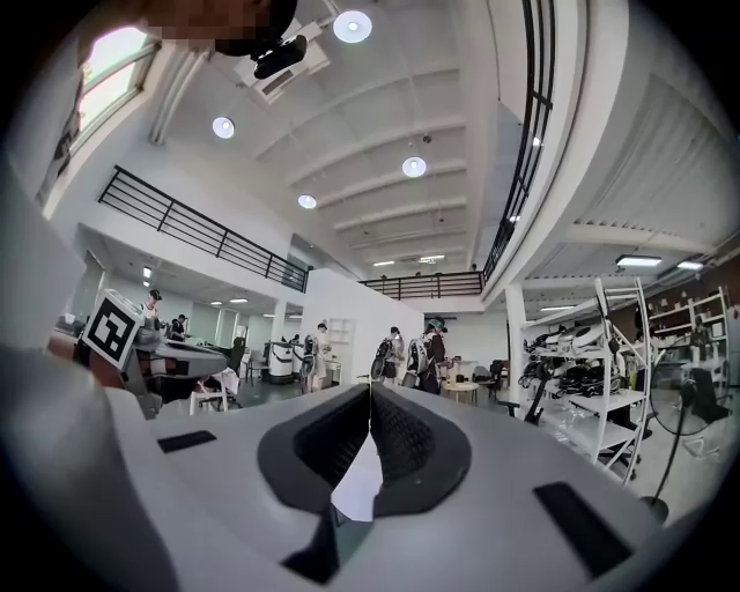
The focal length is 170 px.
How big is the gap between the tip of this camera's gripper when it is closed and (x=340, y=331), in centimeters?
481.0

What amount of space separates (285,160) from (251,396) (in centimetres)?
635.5

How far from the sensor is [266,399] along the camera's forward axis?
2802 millimetres

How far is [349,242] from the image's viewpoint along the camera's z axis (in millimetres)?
8427

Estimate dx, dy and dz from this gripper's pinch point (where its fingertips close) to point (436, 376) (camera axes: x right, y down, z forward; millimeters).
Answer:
(839, 934, 1935)

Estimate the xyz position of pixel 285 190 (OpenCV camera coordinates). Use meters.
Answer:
(-3.021, -3.822, 5.225)

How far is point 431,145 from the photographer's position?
12.288ft

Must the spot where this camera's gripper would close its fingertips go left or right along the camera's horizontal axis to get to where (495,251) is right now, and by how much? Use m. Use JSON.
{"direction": "right", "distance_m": 3.202}

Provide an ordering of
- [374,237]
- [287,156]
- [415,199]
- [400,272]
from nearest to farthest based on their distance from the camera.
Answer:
[287,156], [415,199], [374,237], [400,272]

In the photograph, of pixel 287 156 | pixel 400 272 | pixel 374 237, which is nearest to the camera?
pixel 287 156

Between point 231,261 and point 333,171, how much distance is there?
13.373 ft

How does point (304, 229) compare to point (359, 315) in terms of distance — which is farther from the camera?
point (304, 229)

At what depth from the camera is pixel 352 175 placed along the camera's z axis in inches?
195.62

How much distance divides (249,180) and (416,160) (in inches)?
189.04

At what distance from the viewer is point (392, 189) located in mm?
5470

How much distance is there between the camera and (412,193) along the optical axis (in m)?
5.580

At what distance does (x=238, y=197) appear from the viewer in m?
3.900

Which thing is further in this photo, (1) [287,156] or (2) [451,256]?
(2) [451,256]

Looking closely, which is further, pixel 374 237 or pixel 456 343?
pixel 374 237

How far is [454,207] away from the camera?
573.9 centimetres

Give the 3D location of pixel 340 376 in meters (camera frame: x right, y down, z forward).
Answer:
(-0.802, 2.055, 4.367)

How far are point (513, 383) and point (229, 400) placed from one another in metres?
4.765

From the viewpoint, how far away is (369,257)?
9.587 m

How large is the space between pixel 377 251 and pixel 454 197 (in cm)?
463.2

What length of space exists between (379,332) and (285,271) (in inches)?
151.19

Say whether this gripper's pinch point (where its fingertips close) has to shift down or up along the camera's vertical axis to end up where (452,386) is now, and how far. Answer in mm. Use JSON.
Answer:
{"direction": "down", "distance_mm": 1135}

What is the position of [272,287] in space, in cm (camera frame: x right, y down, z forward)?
(-291.9, -33.6, 478.2)
